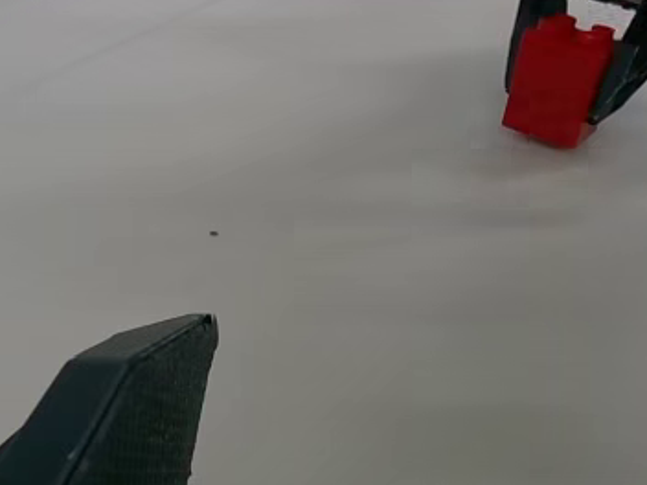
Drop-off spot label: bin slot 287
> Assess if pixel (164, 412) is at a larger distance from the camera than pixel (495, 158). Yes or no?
no
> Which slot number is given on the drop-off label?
Slot 287
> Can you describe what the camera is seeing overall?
The view shows a plain, pale grey surface with a small dark speck on it. At the top right, a red toy-like block with studs sits between dark gripper-like jaws. A dark, ridged finger reaches in from the lower left.
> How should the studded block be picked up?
Grip it gently by opposite sides.
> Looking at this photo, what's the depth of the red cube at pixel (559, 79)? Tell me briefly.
Close to 0.283 m.
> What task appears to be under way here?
A toy-like block is being held or handled by a gripper over a plain surface.
